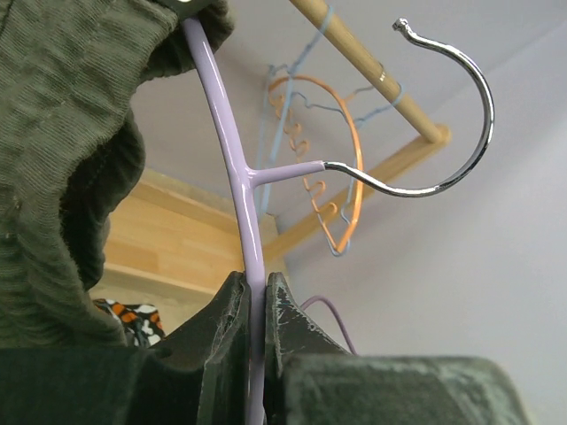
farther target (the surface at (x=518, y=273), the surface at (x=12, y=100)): surface at (x=518, y=273)
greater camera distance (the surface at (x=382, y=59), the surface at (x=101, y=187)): surface at (x=382, y=59)
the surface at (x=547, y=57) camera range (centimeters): 86.9
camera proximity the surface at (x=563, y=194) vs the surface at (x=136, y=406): surface at (x=136, y=406)
